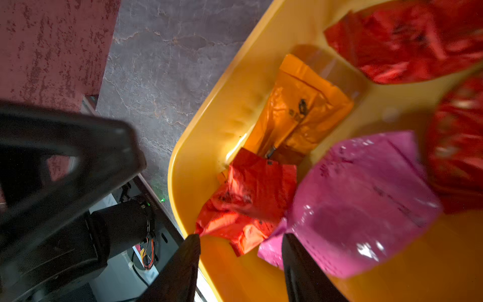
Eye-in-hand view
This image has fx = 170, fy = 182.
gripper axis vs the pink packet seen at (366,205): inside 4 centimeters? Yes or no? No
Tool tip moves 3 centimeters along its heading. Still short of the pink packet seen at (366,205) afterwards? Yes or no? No
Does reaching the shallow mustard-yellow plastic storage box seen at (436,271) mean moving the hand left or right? Right
